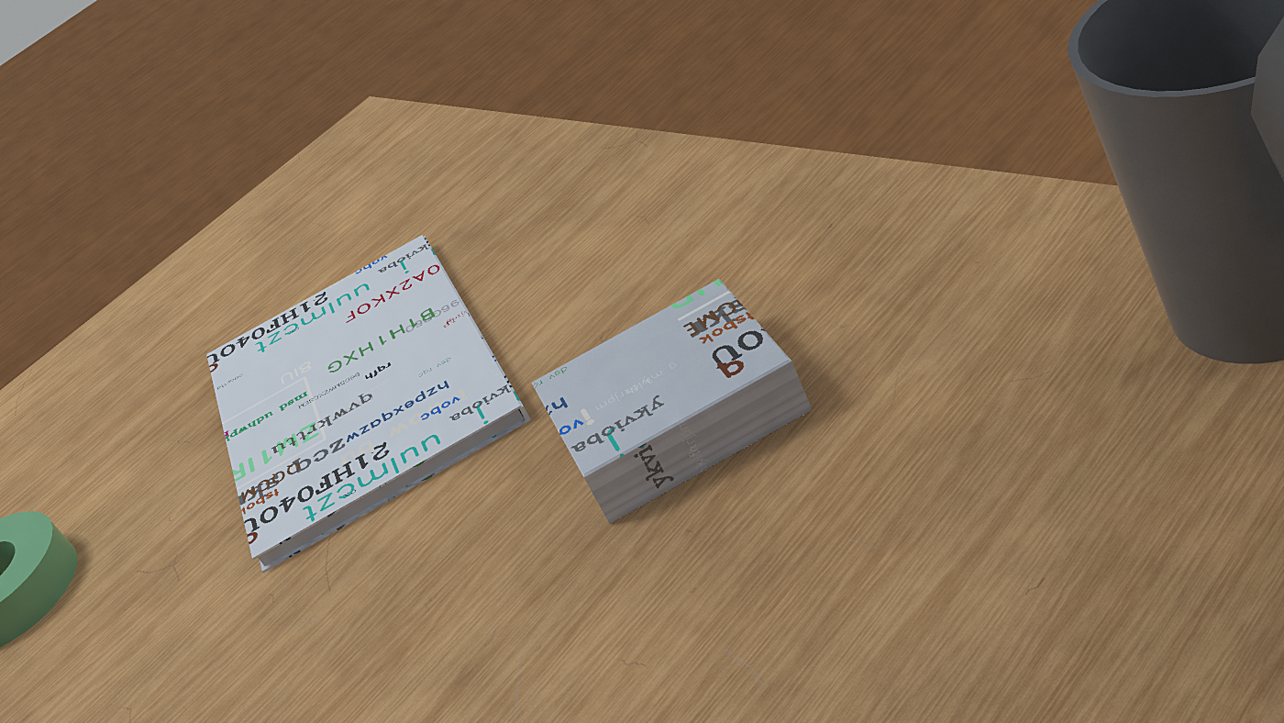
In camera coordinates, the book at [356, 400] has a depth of 66.0 centimetres.
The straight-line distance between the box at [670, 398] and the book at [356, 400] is 18.1 centimetres.
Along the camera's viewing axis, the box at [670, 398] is 54.5 centimetres out.
